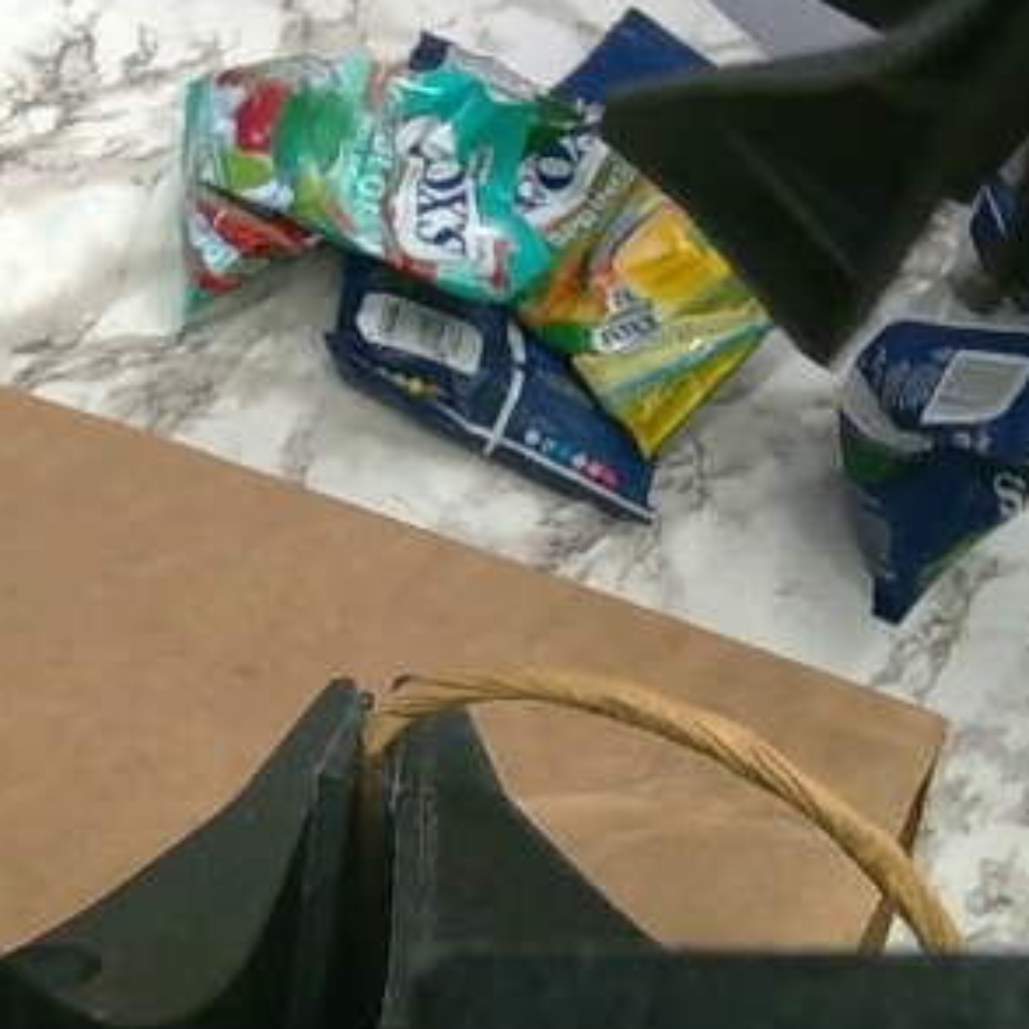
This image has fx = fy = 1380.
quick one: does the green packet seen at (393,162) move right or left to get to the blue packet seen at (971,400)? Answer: right
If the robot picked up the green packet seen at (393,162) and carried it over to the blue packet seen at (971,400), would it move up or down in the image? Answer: down
